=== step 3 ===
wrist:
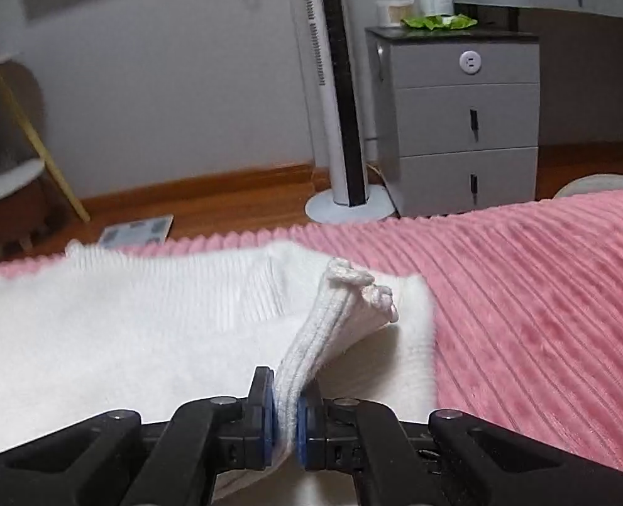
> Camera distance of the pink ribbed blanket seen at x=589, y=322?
The depth is 197 millimetres.
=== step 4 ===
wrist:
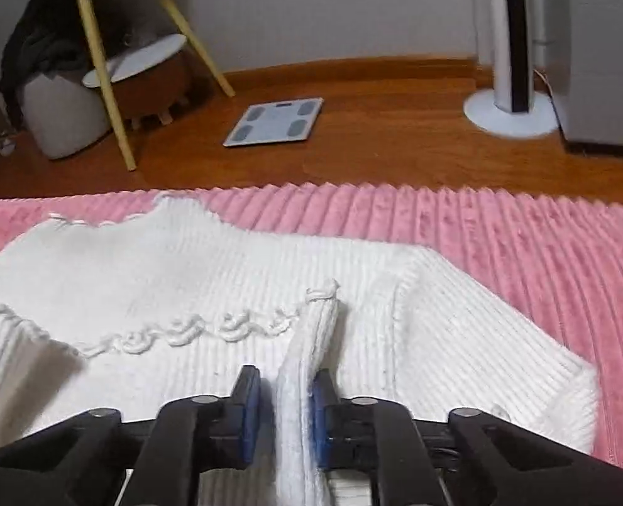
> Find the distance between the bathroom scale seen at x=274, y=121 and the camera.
I'd estimate 1374 millimetres.
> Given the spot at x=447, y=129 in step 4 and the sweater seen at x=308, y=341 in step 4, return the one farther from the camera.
The spot at x=447, y=129 in step 4.
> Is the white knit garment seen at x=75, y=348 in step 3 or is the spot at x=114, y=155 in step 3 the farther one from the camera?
the spot at x=114, y=155 in step 3
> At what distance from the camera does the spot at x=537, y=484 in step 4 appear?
The camera is 59 millimetres from the spot at x=537, y=484 in step 4.
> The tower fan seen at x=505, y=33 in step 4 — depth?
It's about 1002 millimetres away.
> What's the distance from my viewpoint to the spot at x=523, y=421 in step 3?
It's about 159 millimetres away.
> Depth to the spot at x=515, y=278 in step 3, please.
I'd estimate 238 millimetres.
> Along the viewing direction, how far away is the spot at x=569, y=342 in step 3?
189 millimetres.
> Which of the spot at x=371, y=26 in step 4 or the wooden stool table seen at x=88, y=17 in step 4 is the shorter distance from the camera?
Pretty sure it's the wooden stool table seen at x=88, y=17 in step 4.
